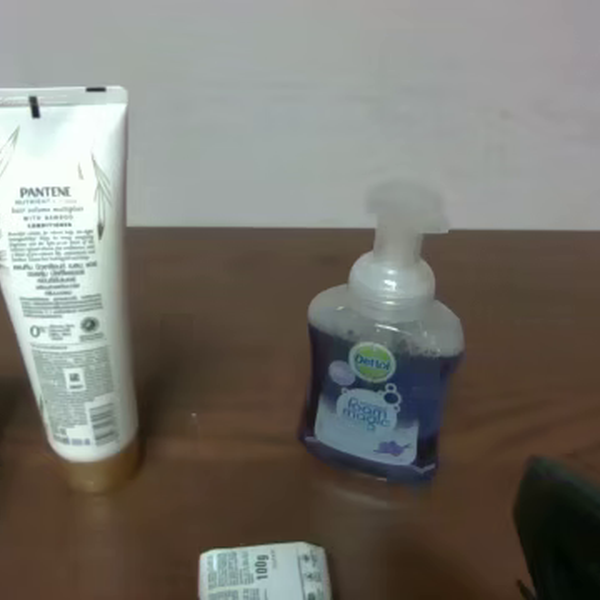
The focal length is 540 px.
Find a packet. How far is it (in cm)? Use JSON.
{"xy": [264, 575], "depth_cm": 22.9}
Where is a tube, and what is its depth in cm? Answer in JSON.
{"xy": [59, 284], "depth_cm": 24.2}
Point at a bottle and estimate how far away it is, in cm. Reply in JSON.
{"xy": [384, 374], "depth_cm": 27.7}
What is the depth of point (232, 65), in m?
0.519
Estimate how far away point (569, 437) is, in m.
0.343
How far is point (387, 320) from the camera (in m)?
0.271
